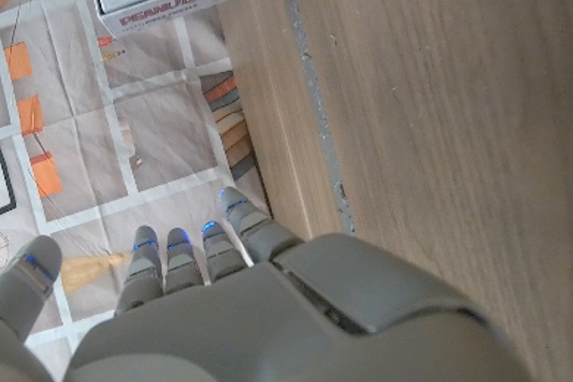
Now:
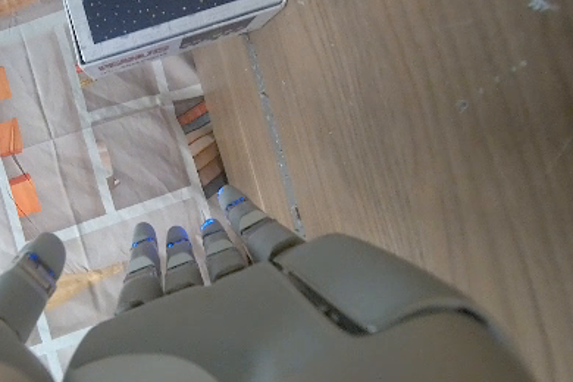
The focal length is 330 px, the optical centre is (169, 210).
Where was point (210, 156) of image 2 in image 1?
[239, 135]
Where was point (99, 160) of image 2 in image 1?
[121, 139]
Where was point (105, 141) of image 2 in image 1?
[127, 119]
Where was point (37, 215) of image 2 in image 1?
[58, 195]
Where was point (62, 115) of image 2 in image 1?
[83, 91]
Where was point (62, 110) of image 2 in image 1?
[83, 87]
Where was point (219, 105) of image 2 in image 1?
[250, 76]
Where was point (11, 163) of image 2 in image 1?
[31, 142]
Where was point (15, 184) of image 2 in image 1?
[36, 163]
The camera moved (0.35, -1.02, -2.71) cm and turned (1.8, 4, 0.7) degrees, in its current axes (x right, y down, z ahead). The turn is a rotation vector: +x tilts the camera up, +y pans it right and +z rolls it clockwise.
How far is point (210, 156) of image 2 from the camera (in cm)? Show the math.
Match in image 1: (239, 135)
Lens distortion: small, but non-square pixels can throw off triangulation
Depth ~ 56.4 cm
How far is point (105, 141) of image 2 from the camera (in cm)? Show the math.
Match in image 1: (127, 119)
Lens distortion: small, but non-square pixels can throw off triangulation
Depth ~ 55.9 cm
